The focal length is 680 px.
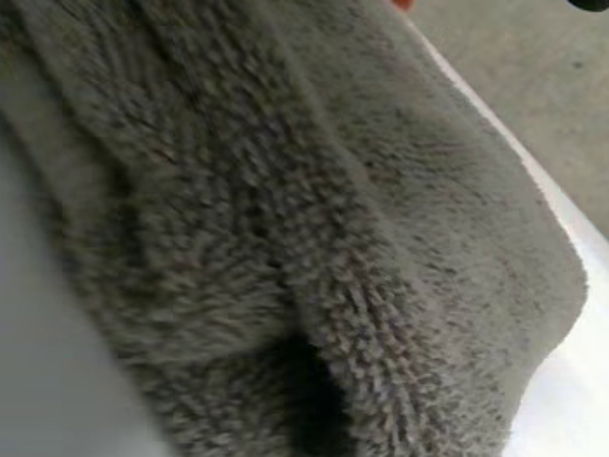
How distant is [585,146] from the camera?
736 mm

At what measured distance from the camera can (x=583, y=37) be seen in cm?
74.6

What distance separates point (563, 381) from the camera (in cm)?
29.2

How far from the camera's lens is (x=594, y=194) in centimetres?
72.8

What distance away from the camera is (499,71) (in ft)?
2.62

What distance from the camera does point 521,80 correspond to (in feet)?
2.57

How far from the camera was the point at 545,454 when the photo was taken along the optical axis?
235 mm

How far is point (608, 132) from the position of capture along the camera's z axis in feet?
2.38
